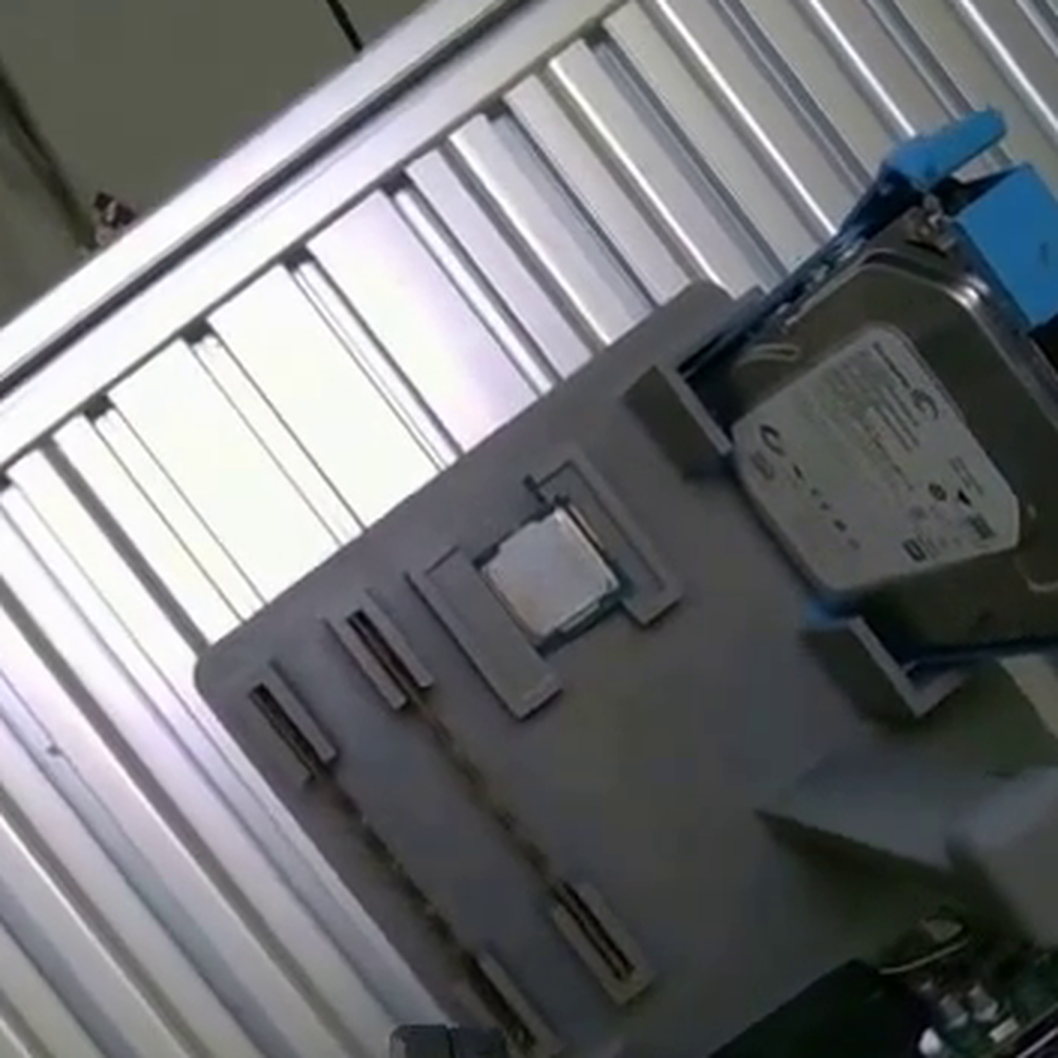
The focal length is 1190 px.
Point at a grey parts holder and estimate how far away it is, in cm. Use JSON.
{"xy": [531, 708], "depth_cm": 35.8}
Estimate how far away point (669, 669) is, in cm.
36.7
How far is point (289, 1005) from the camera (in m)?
0.372
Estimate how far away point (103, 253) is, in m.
0.369
